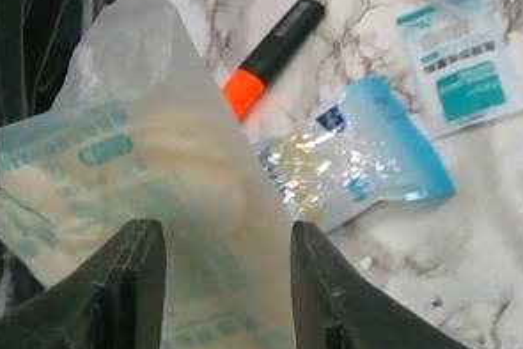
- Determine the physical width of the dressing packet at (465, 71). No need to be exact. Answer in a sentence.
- The dressing packet at (465, 71) has a width of 6 cm.
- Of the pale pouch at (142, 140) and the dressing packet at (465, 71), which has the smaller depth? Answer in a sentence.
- Between the pale pouch at (142, 140) and the dressing packet at (465, 71), the one that comes first in depth is the pale pouch.
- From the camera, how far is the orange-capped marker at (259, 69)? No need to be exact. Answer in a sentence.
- The orange-capped marker at (259, 69) appears at a camera distance of 48 cm.
